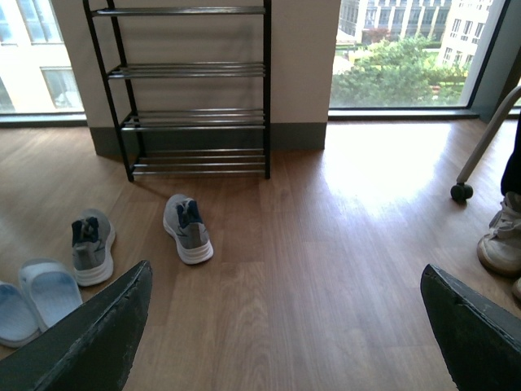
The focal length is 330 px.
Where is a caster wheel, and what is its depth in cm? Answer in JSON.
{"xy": [461, 193], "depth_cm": 102.2}
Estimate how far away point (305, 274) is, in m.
0.777
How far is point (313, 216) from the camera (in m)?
0.963
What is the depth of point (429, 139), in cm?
145.1
